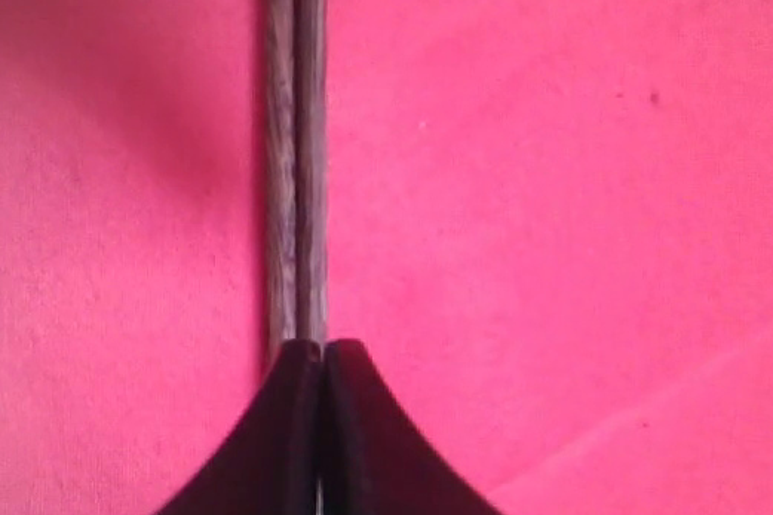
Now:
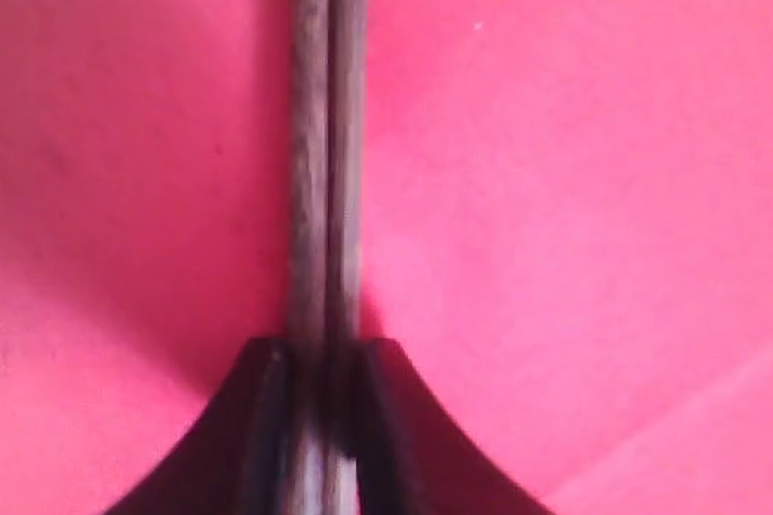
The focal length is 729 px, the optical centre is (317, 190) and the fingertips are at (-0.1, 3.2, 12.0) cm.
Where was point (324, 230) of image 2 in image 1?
[293, 263]
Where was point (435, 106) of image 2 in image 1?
[377, 180]
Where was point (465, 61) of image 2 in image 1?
[408, 150]
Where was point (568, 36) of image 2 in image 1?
[484, 144]
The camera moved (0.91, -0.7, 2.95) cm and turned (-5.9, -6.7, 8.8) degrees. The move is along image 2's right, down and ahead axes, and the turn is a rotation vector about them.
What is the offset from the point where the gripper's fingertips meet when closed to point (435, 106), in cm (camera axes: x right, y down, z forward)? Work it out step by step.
In image 1: (377, 180)
Lens distortion: small
Without the rotation = (377, 180) rotated by (5.9, 6.7, -8.8) degrees = (456, 88)
Parallax in x = 456 - 435 = 21 px
Pixels from centre = 456 - 317 = 139 px
Depth = (focal length · move right - pixels from centre · move ahead) / parallax = (729 · 0.91 - 139 · 2.95) / 21 = (663.39 - 410.05) / 21 = 253.34 / 21 = 12.1 cm
Right of the camera = (x - centre x) · depth / focal length = (435 - 317) · 12.1 / 729 = 2.0 cm
Down from the camera = (y - centre y) · depth / focal length = (106 - 190) · 12.1 / 729 = -1.4 cm
From the fingertips = (right, down, depth) - fingertips = (2.0, -1.4, 12.1) - (-0.1, 3.2, 12.0) = (2.1, -4.6, 0.1) cm
Between the fingers? no
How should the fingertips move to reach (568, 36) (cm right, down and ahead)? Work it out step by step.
In image 1: (484, 144)
Lens distortion: small
Without the rotation = (484, 144) rotated by (5.9, 6.7, -8.8) degrees = (564, 32)
Parallax in x = 564 - 568 = -4 px, too small to triangulate
Estimated depth ≈ 12.1 cm
Right of the camera = (x - centre x) · depth / focal length = (568 - 317) · 12.1 / 729 = 4.2 cm
Down from the camera = (y - centre y) · depth / focal length = (36 - 190) · 12.1 / 729 = -2.6 cm
From the fingertips = (right, down, depth) - fingertips = (4.2, -2.6, 12.1) - (-0.1, 3.2, 12.0) = (4.3, -5.8, 0.1) cm
Between the fingers? no
